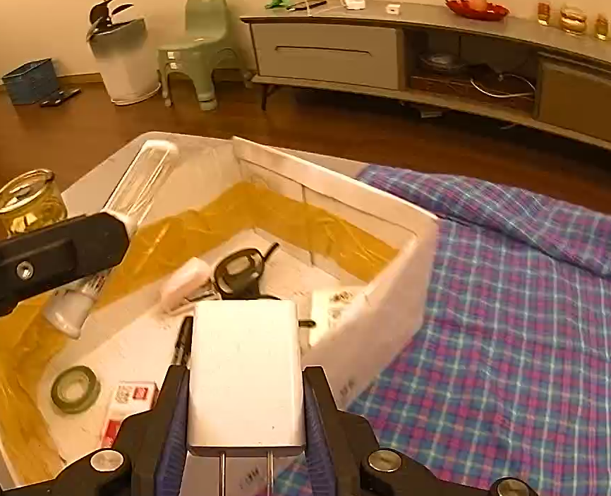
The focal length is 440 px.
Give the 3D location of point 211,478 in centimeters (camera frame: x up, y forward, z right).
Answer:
(-12.0, 20.0, -4.6)

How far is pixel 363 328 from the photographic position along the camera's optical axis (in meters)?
0.25

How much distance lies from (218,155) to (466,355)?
0.940 ft

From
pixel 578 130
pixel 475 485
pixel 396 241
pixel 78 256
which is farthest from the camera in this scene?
pixel 578 130

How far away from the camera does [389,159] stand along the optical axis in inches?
57.33

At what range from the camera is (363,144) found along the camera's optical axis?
1546 millimetres

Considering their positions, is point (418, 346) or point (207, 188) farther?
point (207, 188)

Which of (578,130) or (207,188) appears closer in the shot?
(207,188)

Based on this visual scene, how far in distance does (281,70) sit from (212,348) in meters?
1.69

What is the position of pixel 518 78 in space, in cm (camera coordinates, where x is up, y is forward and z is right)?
(62.0, 138.2, 80.5)

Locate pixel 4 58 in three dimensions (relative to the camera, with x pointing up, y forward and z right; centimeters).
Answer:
(174.7, 291.0, -259.3)

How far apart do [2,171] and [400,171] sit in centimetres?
217.0

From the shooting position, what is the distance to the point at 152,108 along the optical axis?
2.08 m

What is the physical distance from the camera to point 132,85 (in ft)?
6.89

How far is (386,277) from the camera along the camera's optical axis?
0.838 ft

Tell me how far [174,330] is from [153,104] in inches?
80.65

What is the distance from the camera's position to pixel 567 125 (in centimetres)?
118.7

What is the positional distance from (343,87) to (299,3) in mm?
440

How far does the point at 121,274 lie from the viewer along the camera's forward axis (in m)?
0.37

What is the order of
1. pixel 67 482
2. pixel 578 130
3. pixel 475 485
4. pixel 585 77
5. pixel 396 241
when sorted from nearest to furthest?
pixel 67 482, pixel 475 485, pixel 396 241, pixel 585 77, pixel 578 130

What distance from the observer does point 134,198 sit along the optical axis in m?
0.15

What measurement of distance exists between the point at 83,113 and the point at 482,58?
2114 millimetres
